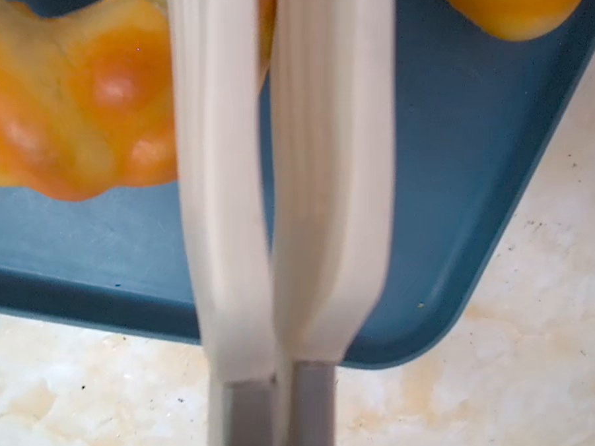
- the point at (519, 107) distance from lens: 17.6 centimetres
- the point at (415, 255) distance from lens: 18.9 centimetres
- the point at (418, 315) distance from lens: 20.0 centimetres
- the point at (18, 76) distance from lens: 8.1 centimetres
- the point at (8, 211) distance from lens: 14.2 centimetres
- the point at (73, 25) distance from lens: 8.7 centimetres
